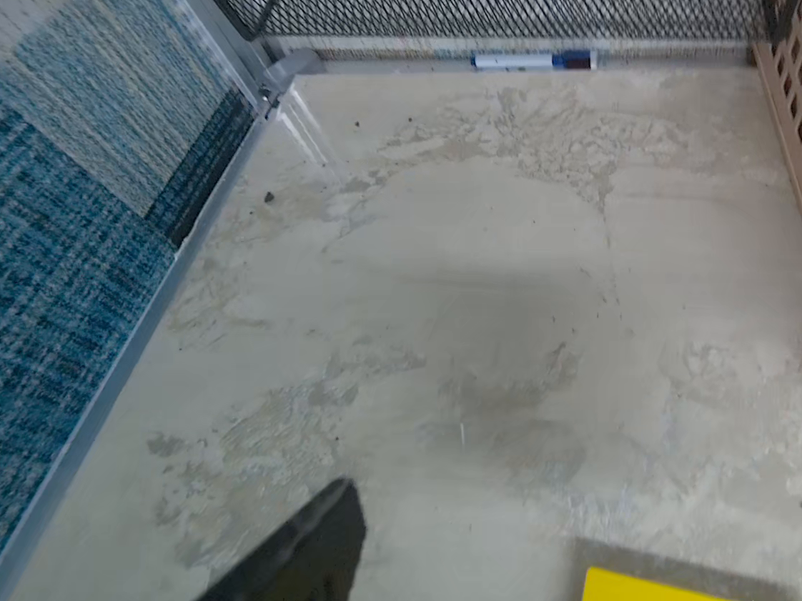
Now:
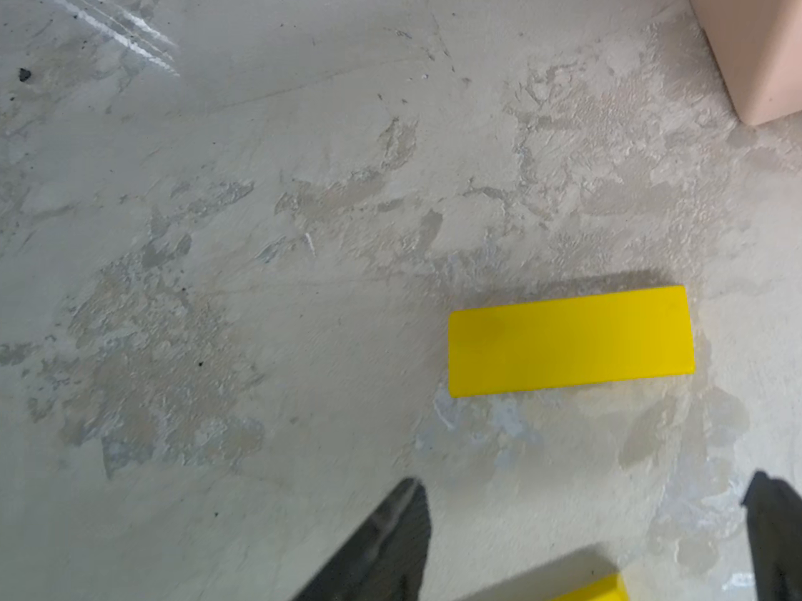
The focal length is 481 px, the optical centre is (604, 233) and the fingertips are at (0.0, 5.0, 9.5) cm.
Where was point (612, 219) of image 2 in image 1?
[746, 516]
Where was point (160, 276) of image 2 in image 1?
[319, 418]
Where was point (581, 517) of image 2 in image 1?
out of view
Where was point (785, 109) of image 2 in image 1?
out of view
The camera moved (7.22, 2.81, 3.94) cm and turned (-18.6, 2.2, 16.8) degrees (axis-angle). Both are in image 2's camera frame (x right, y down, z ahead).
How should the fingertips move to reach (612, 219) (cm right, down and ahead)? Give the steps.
Match in image 1: (746, 516)
Lens distortion: small
With the camera's turn undone = (746, 516) rotated by (18.6, -2.2, -16.8) degrees = (758, 292)
Disparity in x = 758 - 612 = 146 px
Pixels from centre = 758 - 604 = 154 px
Depth = (focal length * move right - pixels from centre * move ahead) / disparity = (481 * 7.22 - 154 * 3.94) / 146 = (3472.82 - 606.76) / 146 = 2866.06 / 146 = 19.6 cm
Right of the camera = (x - centre x) * depth / focal length = (612 - 604) * 19.6 / 481 = 0.3 cm
Down from the camera = (y - centre y) * depth / focal length = (219 - 233) * 19.6 / 481 = -0.6 cm
Offset = (right, down, depth) - fingertips = (0.3, -0.6, 19.6) - (0.0, 5.0, 9.5) = (0.3, -5.6, 10.1) cm
Is that point where the fingertips would close? no
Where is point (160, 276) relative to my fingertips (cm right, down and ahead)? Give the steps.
Match in image 1: (319, 418)
Lens distortion: small
With the camera's turn undone = (319, 418) rotated by (18.6, -2.2, -16.8) degrees = (361, 328)
Disparity in x = 361 - 160 = 201 px
Pixels from centre = 361 - 604 = -243 px
Depth = (focal length * move right - pixels from centre * move ahead) / disparity = (481 * 7.22 - (-243) * 3.94) / 201 = (3472.82 - (-957.42)) / 201 = 4430.24 / 201 = 22.0 cm
Right of the camera = (x - centre x) * depth / focal length = (160 - 604) * 22.0 / 481 = -20.3 cm
Down from the camera = (y - centre y) * depth / focal length = (276 - 233) * 22.0 / 481 = 2.0 cm
Offset = (right, down, depth) - fingertips = (-20.3, 2.0, 22.0) - (0.0, 5.0, 9.5) = (-20.3, -3.0, 12.5) cm
Is that point where the fingertips would close? no
